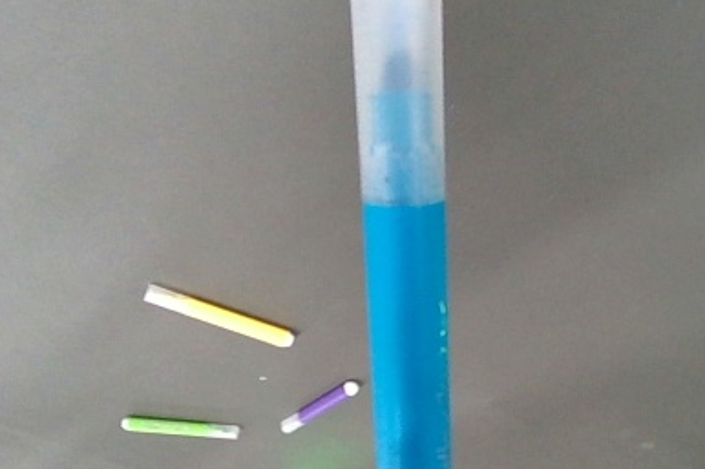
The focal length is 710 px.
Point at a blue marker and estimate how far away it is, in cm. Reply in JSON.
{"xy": [397, 26], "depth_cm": 12.0}
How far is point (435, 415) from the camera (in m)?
0.143
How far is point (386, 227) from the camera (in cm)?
13.0
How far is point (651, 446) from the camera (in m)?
0.802
